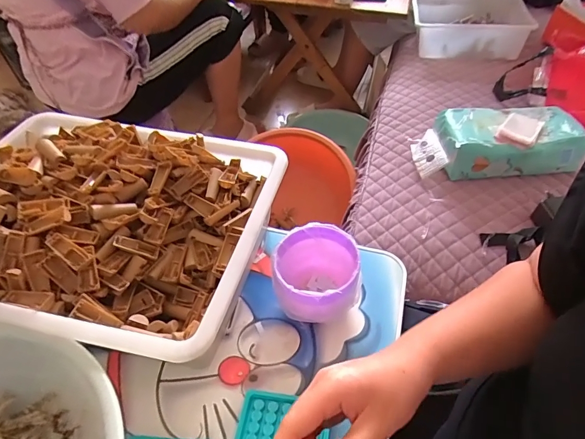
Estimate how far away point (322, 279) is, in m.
0.471
